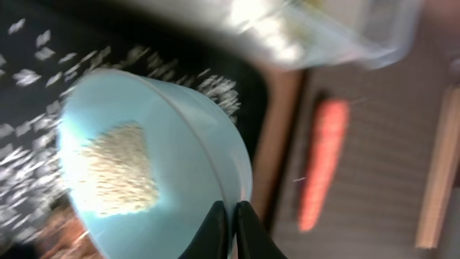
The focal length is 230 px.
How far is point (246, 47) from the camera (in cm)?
21.3
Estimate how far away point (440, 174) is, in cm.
34.7
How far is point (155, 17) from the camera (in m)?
0.184
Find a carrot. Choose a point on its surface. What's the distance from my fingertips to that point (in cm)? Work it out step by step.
Where the fingertips would meet: at (229, 212), depth ≈ 9.5 cm
Carrot: at (324, 165), depth ≈ 22.7 cm
Forward = object depth − fingertip depth = 22.7 − 9.5 = 13.2 cm
Right of the fingertips ≈ 9.1 cm
Down from the fingertips ≈ 0.1 cm
Total distance = √(forward² + right² + down²) = √(13.2² + 9.1² + 0.1²) = 16.0 cm
